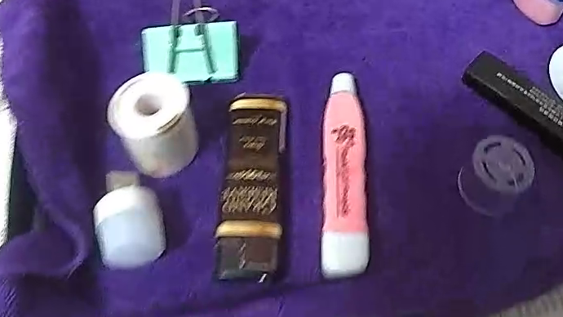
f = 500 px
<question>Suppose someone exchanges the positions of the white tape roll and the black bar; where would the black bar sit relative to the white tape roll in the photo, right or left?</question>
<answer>left</answer>
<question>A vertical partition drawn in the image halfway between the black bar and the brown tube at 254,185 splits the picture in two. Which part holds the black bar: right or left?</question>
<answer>right</answer>
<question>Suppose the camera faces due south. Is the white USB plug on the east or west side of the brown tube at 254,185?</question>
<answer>east</answer>
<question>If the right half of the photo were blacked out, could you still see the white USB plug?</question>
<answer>yes</answer>
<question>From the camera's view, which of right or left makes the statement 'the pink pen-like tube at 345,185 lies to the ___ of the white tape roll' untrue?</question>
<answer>left</answer>
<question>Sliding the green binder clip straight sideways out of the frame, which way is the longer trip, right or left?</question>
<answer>right</answer>
